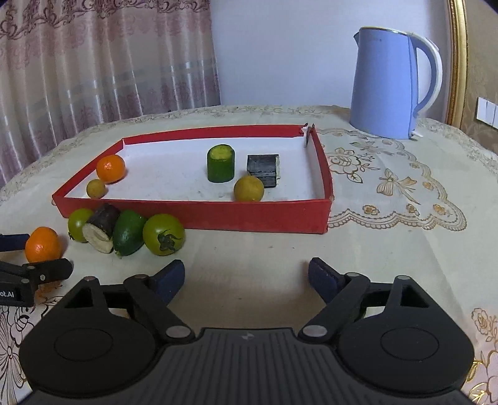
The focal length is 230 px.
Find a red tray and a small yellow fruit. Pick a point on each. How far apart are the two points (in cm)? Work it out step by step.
Red tray: pixel (305, 214), depth ≈ 17.8 cm
Small yellow fruit: pixel (249, 189), depth ≈ 21.3 cm
Offset across the image ≈ 4.8 cm
Depth offset = 21.3 − 17.8 = 3.5 cm
Straight-line distance = √(offset across the image² + depth offset²) = √(4.8² + 3.5²) = 5.9 cm
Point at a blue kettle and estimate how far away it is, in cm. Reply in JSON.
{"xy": [386, 107], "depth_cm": 36.4}
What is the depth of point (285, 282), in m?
0.155
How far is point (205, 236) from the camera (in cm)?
19.7
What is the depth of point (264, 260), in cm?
17.2
